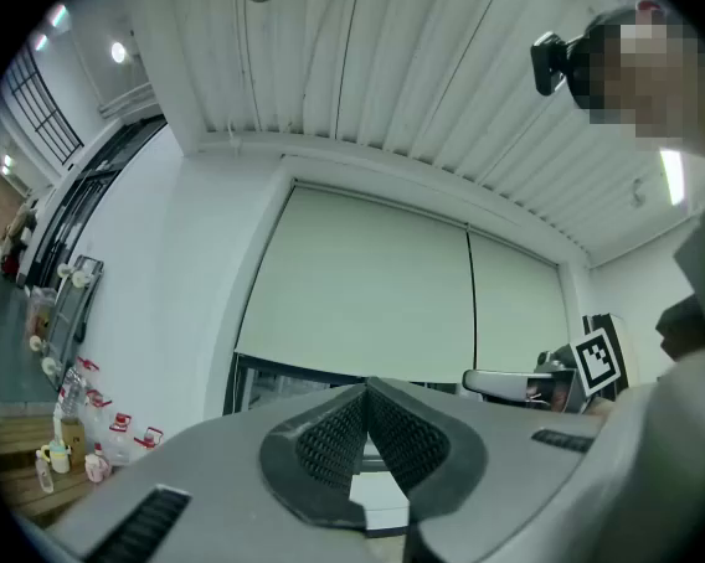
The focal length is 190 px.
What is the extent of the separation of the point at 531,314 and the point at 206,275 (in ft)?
8.426

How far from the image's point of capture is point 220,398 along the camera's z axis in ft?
2.748

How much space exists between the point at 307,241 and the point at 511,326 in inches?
70.20

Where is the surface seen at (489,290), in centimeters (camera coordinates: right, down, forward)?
(113.9, 6.7, 133.5)

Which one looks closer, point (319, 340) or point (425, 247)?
point (319, 340)

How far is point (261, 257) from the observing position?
1.209 metres

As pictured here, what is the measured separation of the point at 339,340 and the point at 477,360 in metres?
0.998

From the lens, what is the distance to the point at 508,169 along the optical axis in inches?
46.26

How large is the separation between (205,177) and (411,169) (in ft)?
5.350

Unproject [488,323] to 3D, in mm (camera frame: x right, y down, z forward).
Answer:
(1056, 316, 1230)

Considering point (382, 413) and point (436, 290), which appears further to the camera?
point (436, 290)

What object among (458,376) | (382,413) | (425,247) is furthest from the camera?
(425,247)

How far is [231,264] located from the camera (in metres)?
0.969

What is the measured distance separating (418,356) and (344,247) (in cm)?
89.2

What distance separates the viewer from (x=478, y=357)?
44.23 inches

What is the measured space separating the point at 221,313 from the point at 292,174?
117.8 cm

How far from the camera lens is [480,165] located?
4.090ft

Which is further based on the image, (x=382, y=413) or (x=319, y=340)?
(x=319, y=340)

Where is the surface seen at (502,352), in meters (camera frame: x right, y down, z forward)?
(1.168, 0.551, 1.154)

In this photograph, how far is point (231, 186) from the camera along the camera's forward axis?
117.7 centimetres

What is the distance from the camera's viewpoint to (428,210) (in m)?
1.494

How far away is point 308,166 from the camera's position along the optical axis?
1.370 m

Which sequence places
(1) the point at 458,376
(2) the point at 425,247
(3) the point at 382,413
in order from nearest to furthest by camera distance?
(3) the point at 382,413 < (1) the point at 458,376 < (2) the point at 425,247
